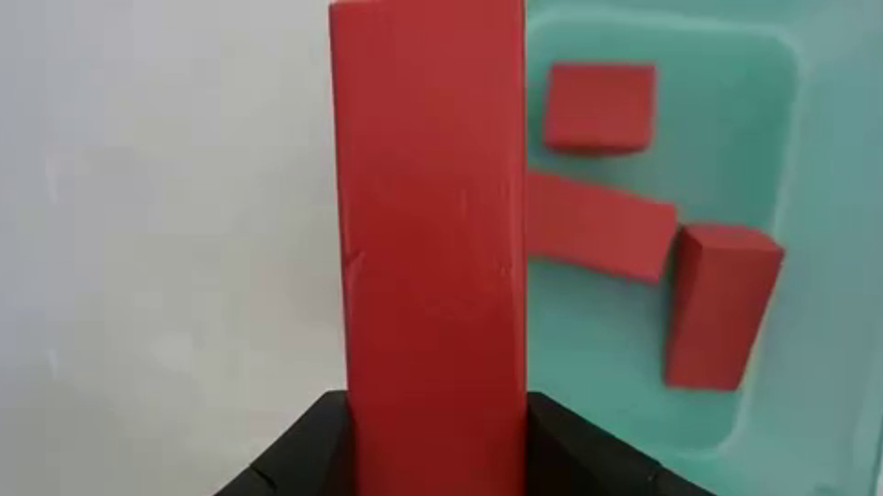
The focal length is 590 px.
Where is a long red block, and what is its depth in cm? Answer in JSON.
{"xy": [425, 55], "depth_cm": 8.9}
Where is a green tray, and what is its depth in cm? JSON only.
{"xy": [807, 82], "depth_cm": 23.4}
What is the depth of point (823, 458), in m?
0.243
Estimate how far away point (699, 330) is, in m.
0.236
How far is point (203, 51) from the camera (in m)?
0.257
